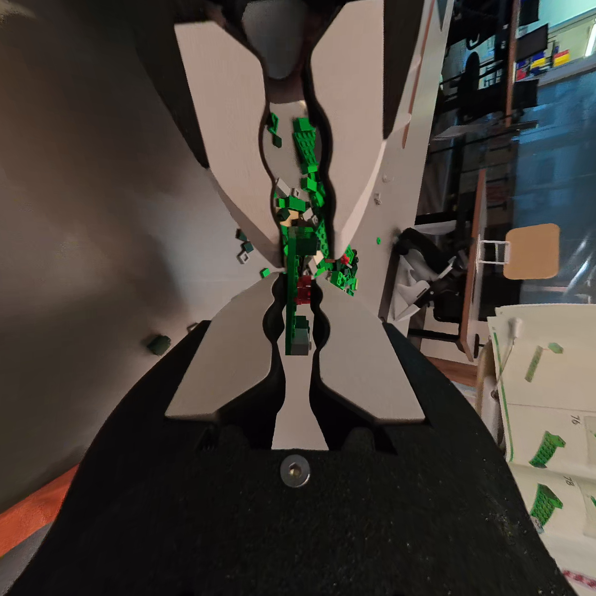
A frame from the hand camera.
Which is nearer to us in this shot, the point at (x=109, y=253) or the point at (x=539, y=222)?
The point at (x=109, y=253) sits closer.
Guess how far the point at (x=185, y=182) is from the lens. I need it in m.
About 0.164 meters.
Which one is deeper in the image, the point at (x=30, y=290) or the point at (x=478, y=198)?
The farther one is the point at (x=478, y=198).
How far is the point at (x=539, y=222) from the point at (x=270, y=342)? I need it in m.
About 4.802 meters apart.
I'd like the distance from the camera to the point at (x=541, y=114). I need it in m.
The point at (x=541, y=114) sits about 3.895 meters away.
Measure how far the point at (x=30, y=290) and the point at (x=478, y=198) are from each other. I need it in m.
Best guess: 2.122 meters.
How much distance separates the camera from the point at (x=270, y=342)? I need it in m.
Around 0.084 meters.
